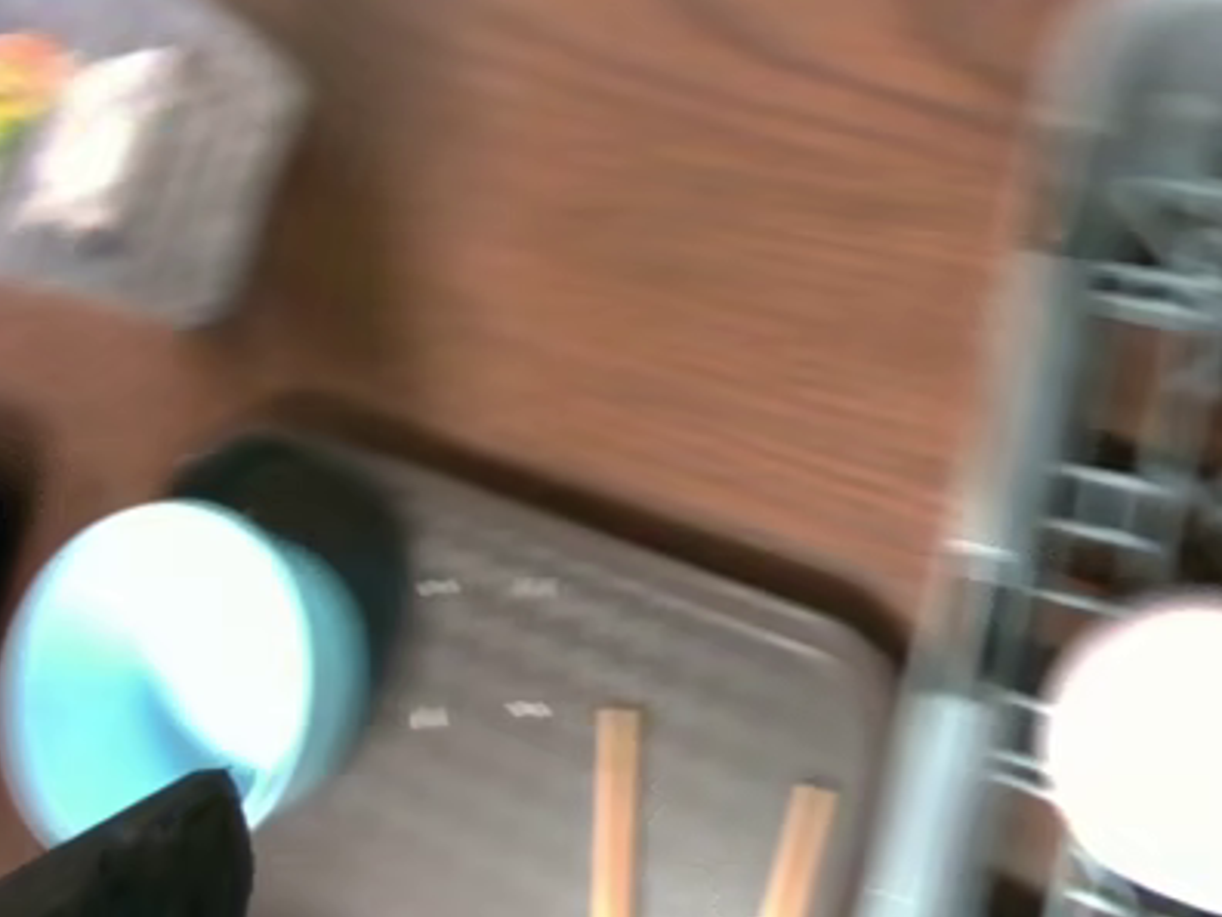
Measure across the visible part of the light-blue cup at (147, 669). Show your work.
Physical size ≈ 12.1 cm
Opposite edges: (2, 683), (364, 649)
Size in pixels = √((364 - 2)² + (683 - 649)²) = 364 px
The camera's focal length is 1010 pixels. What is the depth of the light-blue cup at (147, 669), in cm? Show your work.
Distance = focal length · physical size / size in pixels = 1010 · 12.1 / 364 = 33.6 cm
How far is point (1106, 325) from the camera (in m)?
0.295
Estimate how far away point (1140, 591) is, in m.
0.281
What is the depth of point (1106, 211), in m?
0.270
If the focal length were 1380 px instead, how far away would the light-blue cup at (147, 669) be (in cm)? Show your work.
Distance = focal length · physical size / size in pixels = 1380 · 12.1 / 364 = 45.9 cm
